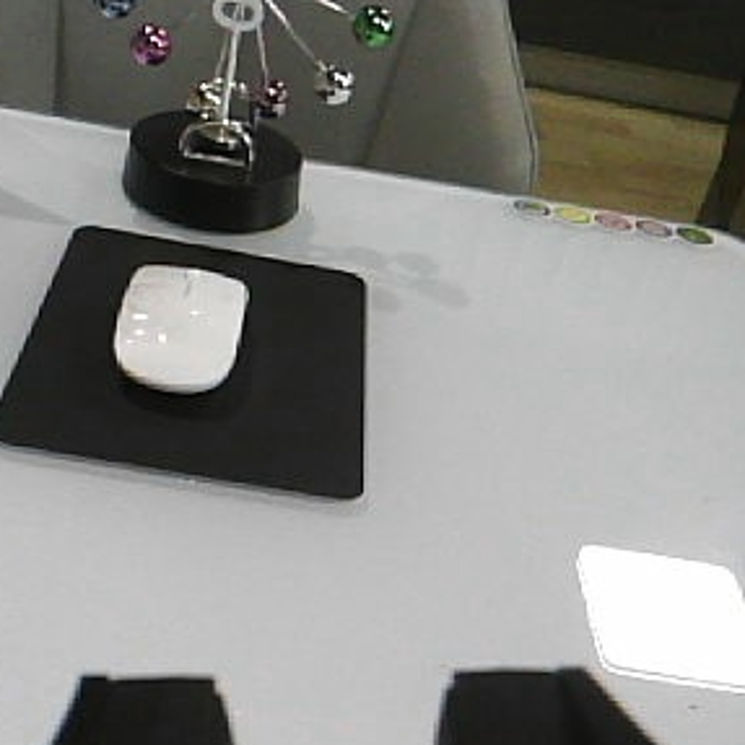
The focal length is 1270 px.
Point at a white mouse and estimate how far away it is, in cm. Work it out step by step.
Pixel: (177, 315)
Edges: (117, 316), (237, 341)
Size in the image = √((237 − 117)² + (341 − 316)²) = 123 px
True size ≈ 5.7 cm
Depth = focal length × true size / size in the image = 1270 × 5.7 / 123 = 58.9 cm
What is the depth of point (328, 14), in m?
0.95
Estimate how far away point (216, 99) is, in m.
0.73
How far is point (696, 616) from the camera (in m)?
0.53
